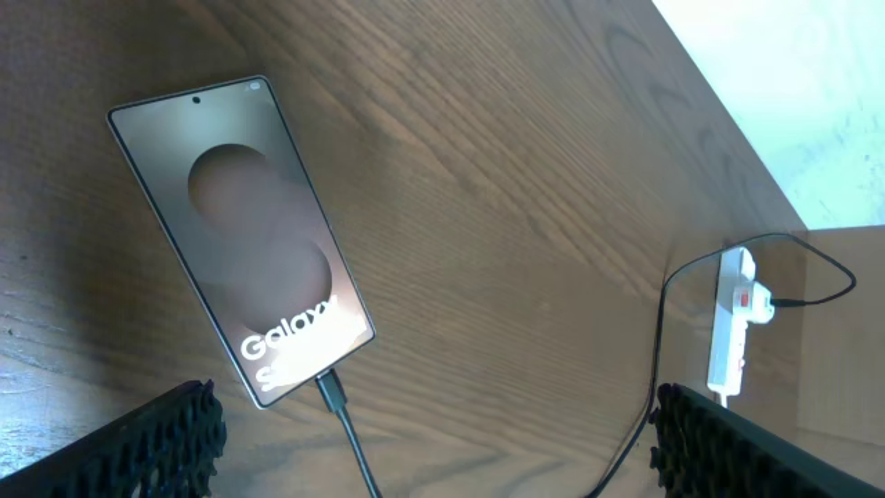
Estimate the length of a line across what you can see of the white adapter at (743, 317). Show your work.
Physical size ≈ 19.8 cm
Endpoints: (735, 394), (750, 254)
Apparent size = √((750 − 735)² + (394 − 254)²) = 141 px
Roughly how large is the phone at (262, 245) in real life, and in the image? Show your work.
Physical size ≈ 15.9 cm
Endpoints: (183, 93), (326, 368)
Apparent size = √((326 − 183)² + (368 − 93)²) = 310 px
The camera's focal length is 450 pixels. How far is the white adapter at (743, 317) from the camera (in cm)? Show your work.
Depth = focal length × physical size ÷ apparent size = 450 × 19.8 ÷ 141 = 63.2 cm
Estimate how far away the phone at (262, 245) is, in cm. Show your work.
Depth = focal length × physical size ÷ apparent size = 450 × 15.9 ÷ 310 = 23.1 cm
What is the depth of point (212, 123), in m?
0.222
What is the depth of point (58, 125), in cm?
19.2
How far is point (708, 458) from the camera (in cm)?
7.9
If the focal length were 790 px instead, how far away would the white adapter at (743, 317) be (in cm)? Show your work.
Depth = focal length × physical size ÷ apparent size = 790 × 19.8 ÷ 141 = 110.9 cm
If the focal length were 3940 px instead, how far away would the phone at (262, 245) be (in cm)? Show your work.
Depth = focal length × physical size ÷ apparent size = 3940 × 15.9 ÷ 310 = 202.1 cm
